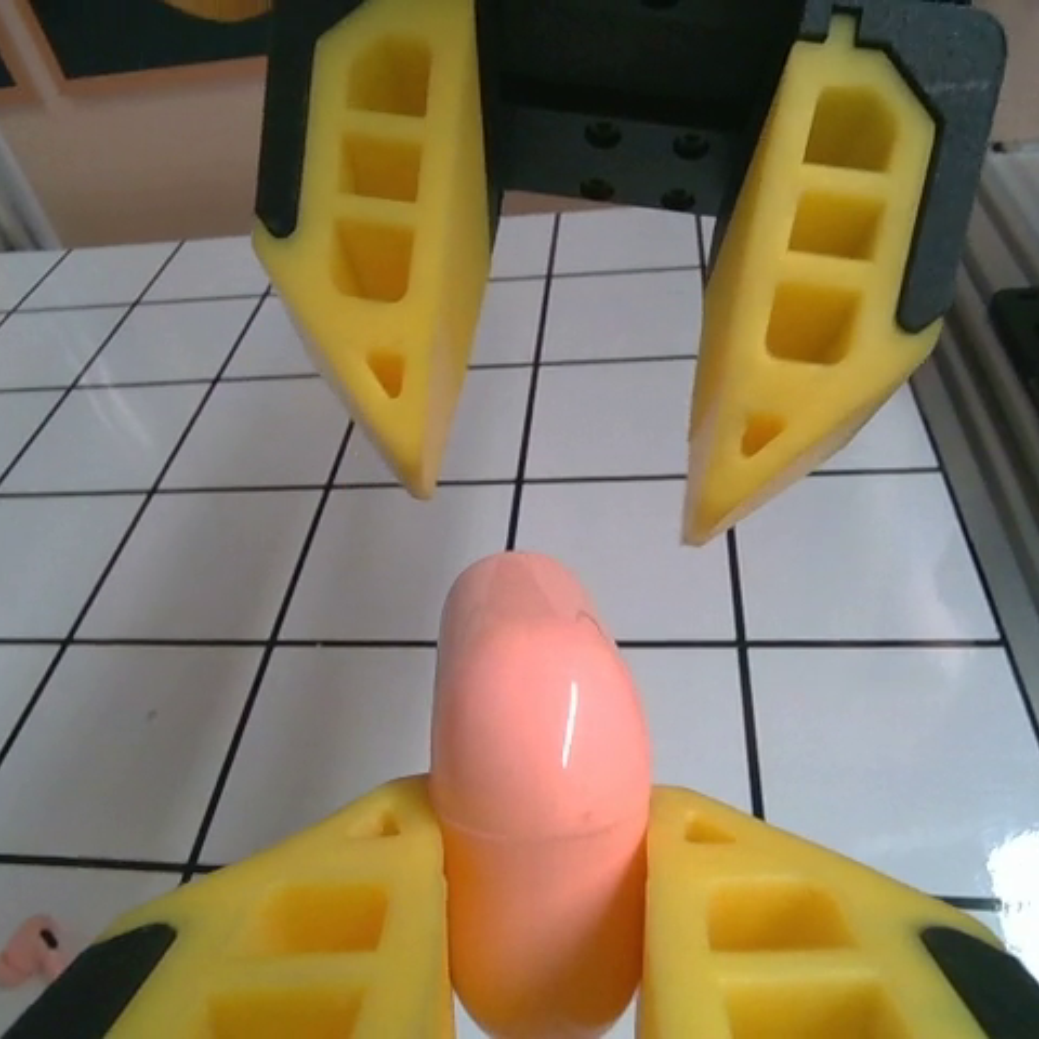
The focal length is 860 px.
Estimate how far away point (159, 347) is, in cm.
56.4
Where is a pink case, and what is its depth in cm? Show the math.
Position in the image: (540, 758)
Edge pixels: (429, 795), (650, 795)
Size in the image = 650 - 429 = 221 px
True size: about 2.0 cm
Depth = focal length * true size / size in the image = 860 * 2.0 / 221 = 7.8 cm
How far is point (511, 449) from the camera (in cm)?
44.6
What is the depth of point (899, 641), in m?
0.335
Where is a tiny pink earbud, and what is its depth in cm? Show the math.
Position in the image: (31, 949)
Edge pixels: (23, 922), (30, 978)
Size in the image = sqrt((30 - 23)^2 + (978 - 922)^2) = 56 px
True size: about 1.8 cm
Depth = focal length * true size / size in the image = 860 * 1.8 / 56 = 27.6 cm
